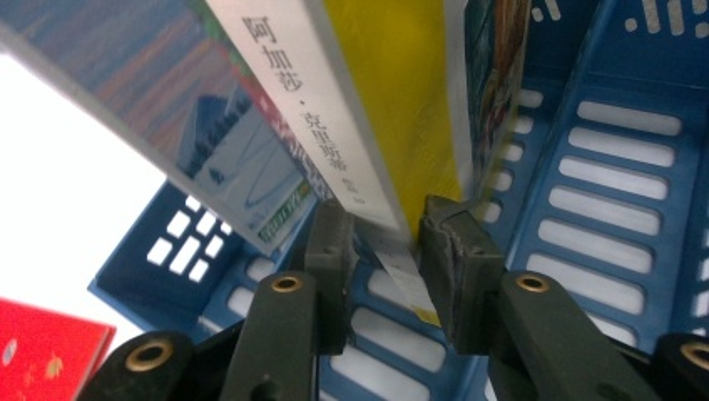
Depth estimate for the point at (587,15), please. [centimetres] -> 20.9 centimetres
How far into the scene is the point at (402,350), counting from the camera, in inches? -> 8.1 inches
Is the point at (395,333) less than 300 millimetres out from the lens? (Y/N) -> Y
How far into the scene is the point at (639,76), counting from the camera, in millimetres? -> 226 millimetres
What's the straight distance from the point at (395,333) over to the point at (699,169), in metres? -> 0.199 metres
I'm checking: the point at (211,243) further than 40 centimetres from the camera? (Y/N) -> N
